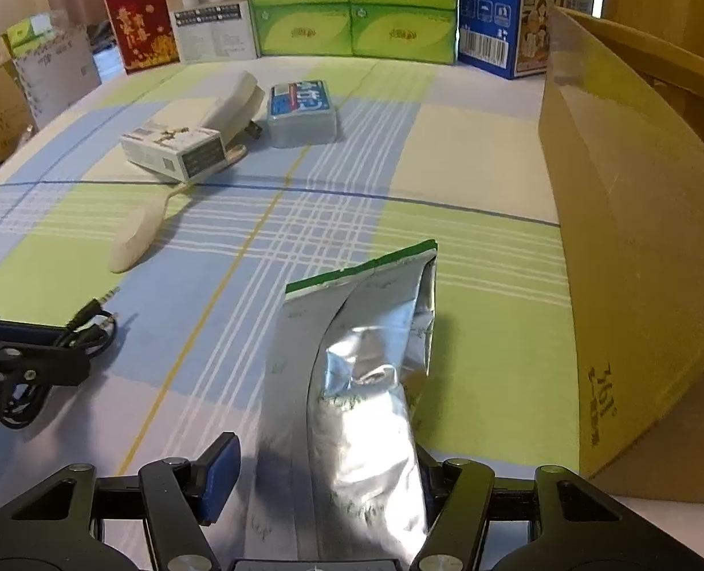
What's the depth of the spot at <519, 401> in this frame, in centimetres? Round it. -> 18 cm.
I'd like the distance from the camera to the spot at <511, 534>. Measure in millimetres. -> 128 mm.
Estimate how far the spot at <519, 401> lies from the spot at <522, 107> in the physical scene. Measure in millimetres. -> 347 mm.
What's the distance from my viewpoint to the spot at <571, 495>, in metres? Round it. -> 0.07 m.
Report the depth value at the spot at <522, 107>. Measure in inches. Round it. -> 16 in.
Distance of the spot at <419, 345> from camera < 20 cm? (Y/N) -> Y.
